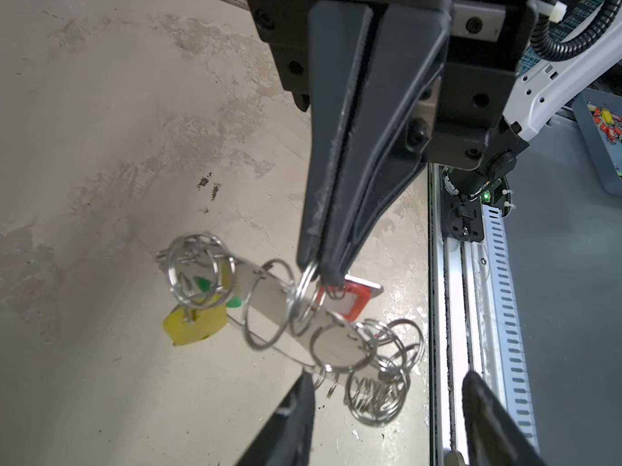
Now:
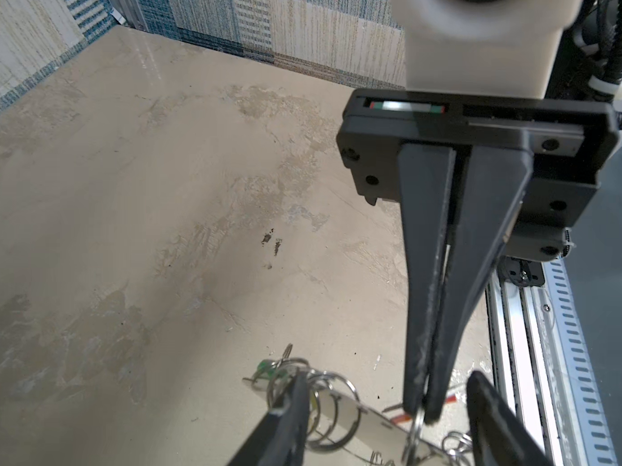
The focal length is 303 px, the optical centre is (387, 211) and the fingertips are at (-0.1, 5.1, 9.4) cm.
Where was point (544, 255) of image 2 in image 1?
[469, 160]
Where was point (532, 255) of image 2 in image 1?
[458, 162]
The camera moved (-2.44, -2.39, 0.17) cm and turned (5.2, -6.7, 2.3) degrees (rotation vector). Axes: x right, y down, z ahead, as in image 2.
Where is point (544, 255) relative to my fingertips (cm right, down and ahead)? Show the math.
Match in image 1: (469, 160)
Lens distortion: small, but non-square pixels can throw off triangulation
Estimated depth ≈ 14.2 cm
Right of the camera ≈ 7.4 cm
Down from the camera ≈ 1.9 cm
From the fingertips = (right, down, depth) - fingertips = (7.4, 1.9, 14.2) - (-0.1, 5.1, 9.4) = (7.5, -3.2, 4.8) cm
Would the fingertips close on that exact spot? no
